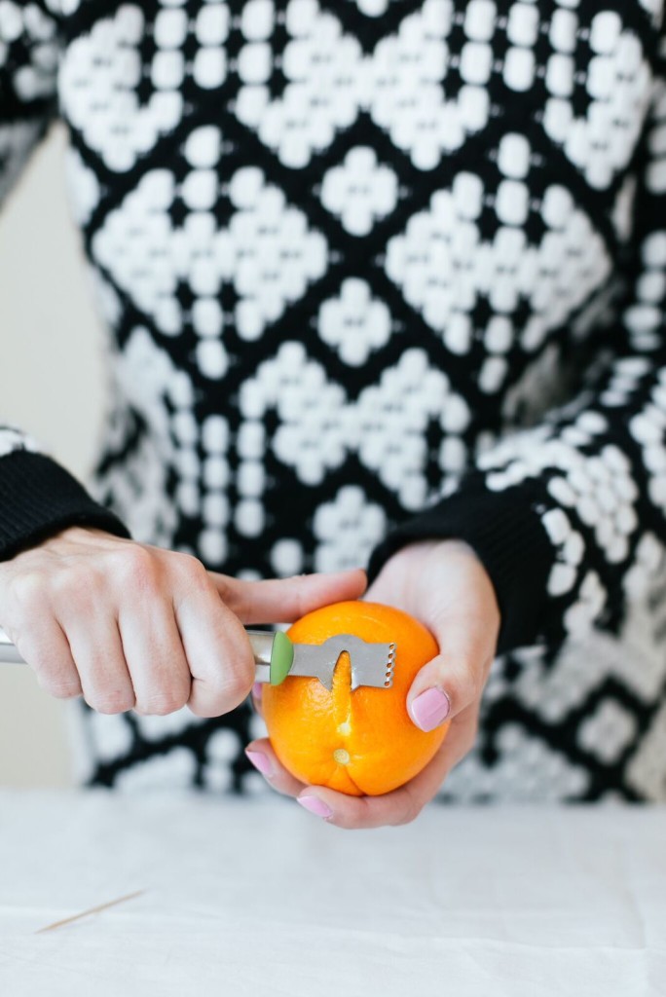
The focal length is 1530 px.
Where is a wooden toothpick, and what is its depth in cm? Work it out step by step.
Position in the image: (91, 911)
Endpoints: (35, 933), (144, 890)
Apparent size = sqrt((144 - 35)^2 + (933 - 890)^2) = 117 px
True size: about 4.9 cm
Distance = focal length * true size / apparent size = 1530 * 4.9 / 117 = 64.1 cm
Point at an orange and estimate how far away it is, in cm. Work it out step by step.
Position in the image: (356, 717)
Endpoints: (336, 789), (374, 604)
Apparent size = sqrt((374 - 336)^2 + (789 - 604)^2) = 189 px
True size: about 7.7 cm
Distance = focal length * true size / apparent size = 1530 * 7.7 / 189 = 62.3 cm
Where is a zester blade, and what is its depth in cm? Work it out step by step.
Position in the image: (359, 657)
Endpoints: (294, 657), (393, 664)
Apparent size = sqrt((393 - 294)^2 + (664 - 657)^2) = 99 px
True size: about 4.0 cm
Distance = focal length * true size / apparent size = 1530 * 4.0 / 99 = 61.8 cm
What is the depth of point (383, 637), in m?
0.622
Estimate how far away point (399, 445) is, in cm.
78.9
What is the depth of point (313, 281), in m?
0.762
